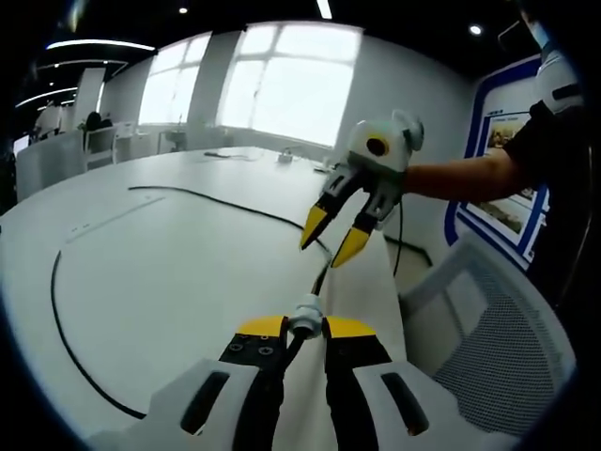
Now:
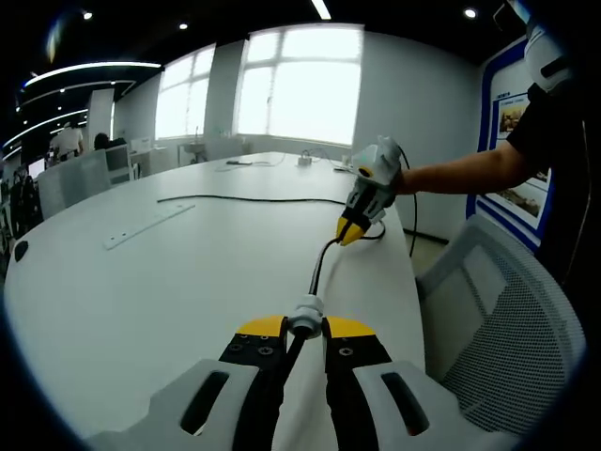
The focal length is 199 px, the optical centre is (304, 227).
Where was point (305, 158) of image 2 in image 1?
[286, 155]
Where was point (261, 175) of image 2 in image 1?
[239, 169]
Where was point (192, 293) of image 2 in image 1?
[151, 301]
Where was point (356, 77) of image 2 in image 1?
[347, 79]
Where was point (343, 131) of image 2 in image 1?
[326, 132]
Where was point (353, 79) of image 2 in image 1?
[344, 81]
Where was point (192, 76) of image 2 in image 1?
[184, 63]
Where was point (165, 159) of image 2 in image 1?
[145, 145]
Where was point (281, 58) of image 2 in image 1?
[274, 53]
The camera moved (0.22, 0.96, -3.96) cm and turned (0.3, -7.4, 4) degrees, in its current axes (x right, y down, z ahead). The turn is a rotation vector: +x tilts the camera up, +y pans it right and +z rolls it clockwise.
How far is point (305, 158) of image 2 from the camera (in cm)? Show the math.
In image 1: (286, 155)
Lens distortion: small
Without the rotation = (286, 155) rotated by (-0.3, 7.4, -4) degrees = (307, 157)
Shift in x = 307 - 305 = 2 px, too small to triangulate
Depth ≈ 137.0 cm
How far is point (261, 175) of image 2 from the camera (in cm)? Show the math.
In image 1: (239, 169)
Lens distortion: small
Without the rotation = (239, 169) rotated by (-0.3, 7.4, -4) degrees = (263, 176)
Shift in x = 263 - 261 = 2 px, too small to triangulate
Depth ≈ 92.3 cm
